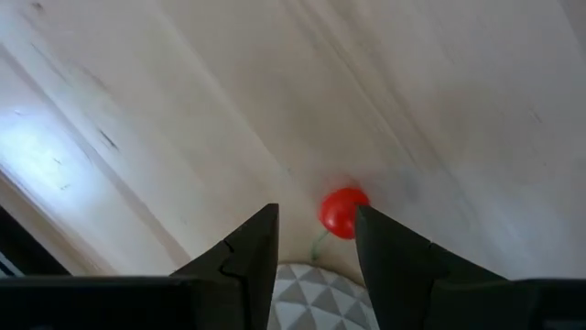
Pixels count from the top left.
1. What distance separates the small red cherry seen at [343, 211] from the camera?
about 13.8 centimetres
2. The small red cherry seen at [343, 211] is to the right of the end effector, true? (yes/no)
yes
